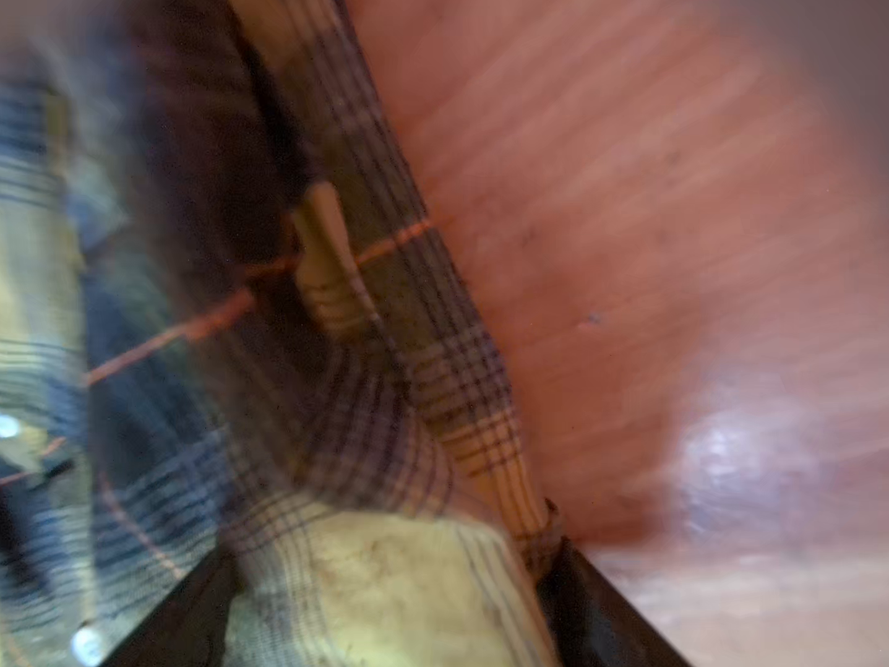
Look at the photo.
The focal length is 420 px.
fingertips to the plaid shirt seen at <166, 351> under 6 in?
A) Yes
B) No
A)
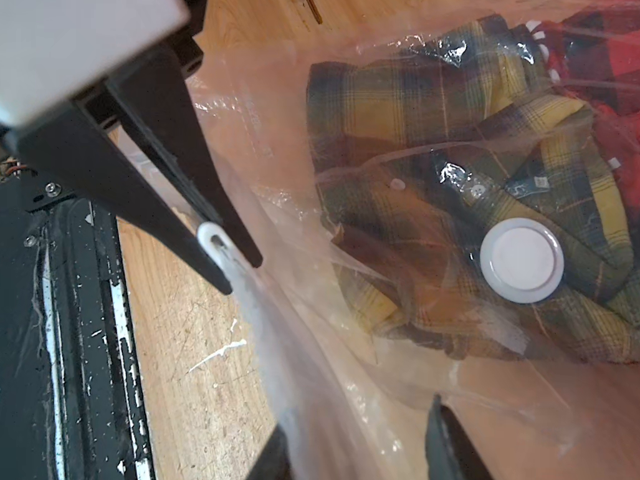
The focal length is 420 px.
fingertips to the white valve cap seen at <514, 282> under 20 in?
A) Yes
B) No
A)
